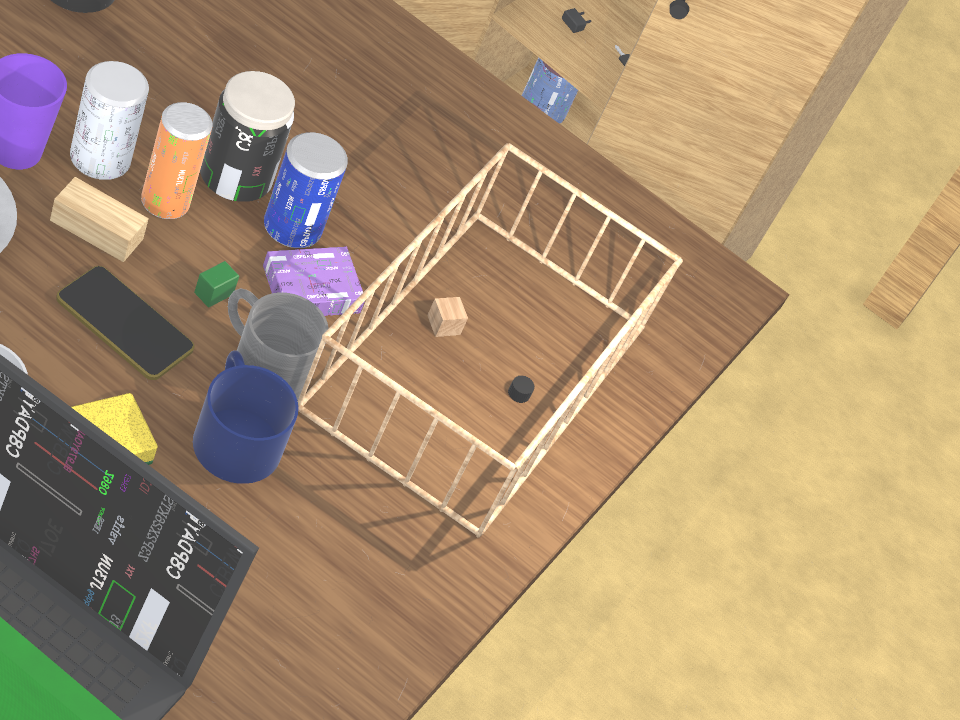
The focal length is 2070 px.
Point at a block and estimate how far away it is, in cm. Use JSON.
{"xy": [447, 316], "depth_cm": 222.2}
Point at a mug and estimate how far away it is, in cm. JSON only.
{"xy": [244, 422], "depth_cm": 208.9}
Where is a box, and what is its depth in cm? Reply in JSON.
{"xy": [315, 277], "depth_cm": 220.5}
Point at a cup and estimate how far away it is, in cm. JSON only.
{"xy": [27, 107], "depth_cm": 212.1}
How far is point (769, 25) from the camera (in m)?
2.816
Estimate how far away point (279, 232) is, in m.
2.238
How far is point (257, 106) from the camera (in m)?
2.185
